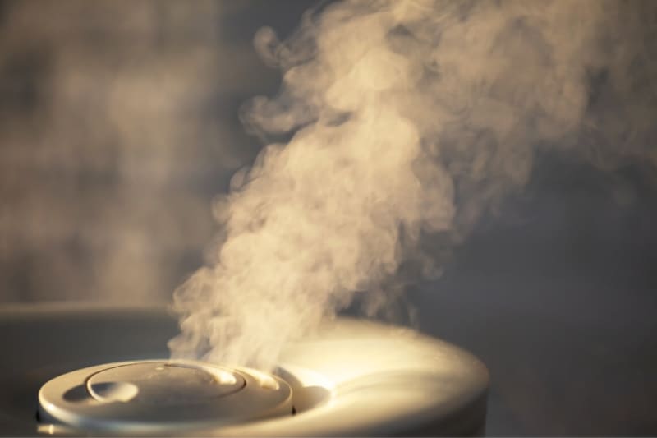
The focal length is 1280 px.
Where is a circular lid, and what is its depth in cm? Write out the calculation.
Position in the image: (162, 398)
Endpoints: (39, 398), (290, 393)
Span in the image = √((290 - 39)² + (398 - 393)²) = 251 px
Physical span ≈ 9.0 cm
Depth = focal length × physical span / span in the image = 1280 × 9.0 / 251 = 45.9 cm
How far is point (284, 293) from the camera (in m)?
0.597
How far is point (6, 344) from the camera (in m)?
0.529
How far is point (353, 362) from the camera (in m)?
0.504
